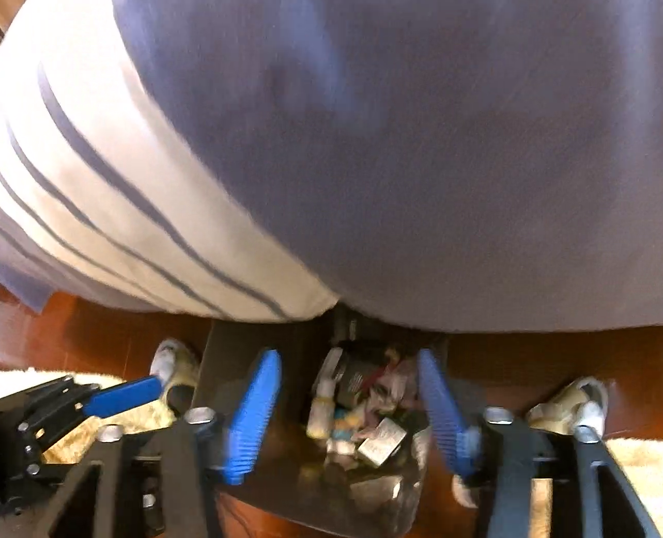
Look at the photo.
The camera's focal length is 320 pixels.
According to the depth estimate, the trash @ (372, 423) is 14.6 inches from the camera.
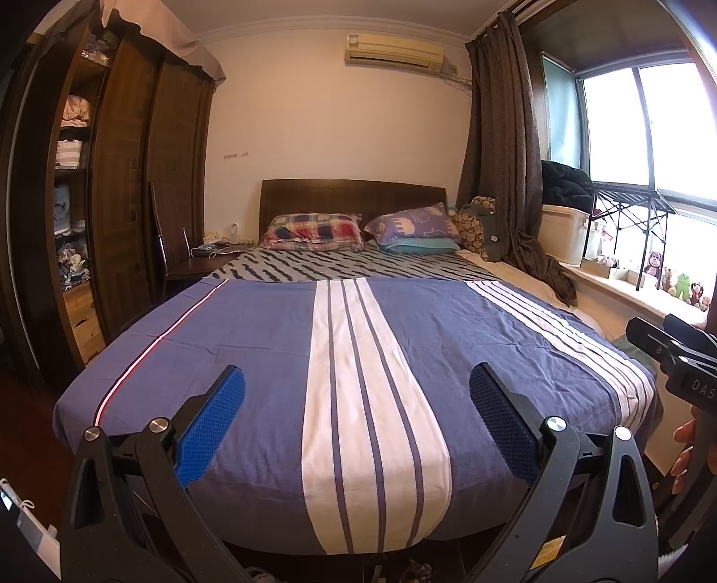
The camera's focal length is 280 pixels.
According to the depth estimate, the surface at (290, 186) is 79.1 inches from the camera.
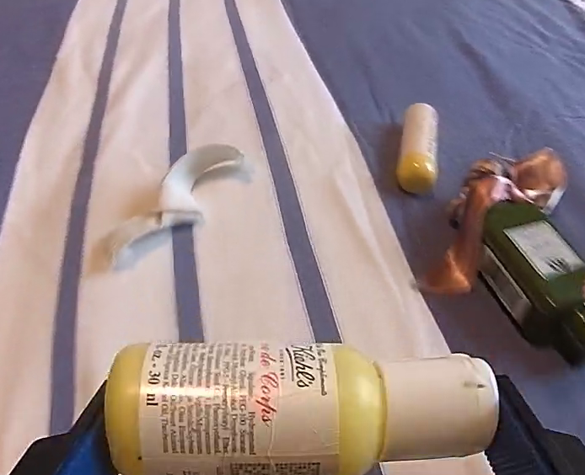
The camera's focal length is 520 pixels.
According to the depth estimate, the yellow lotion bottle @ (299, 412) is 3.7 inches from the camera.
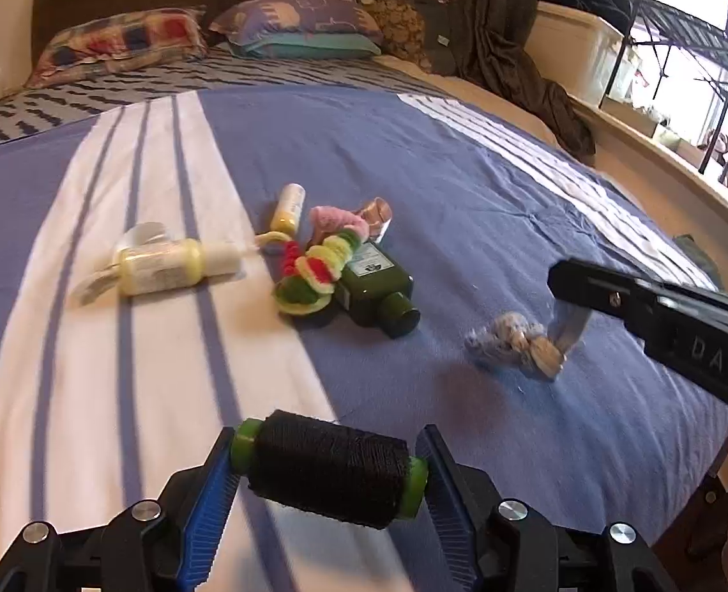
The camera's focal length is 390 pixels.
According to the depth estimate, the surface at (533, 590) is 1.9 inches from the camera.
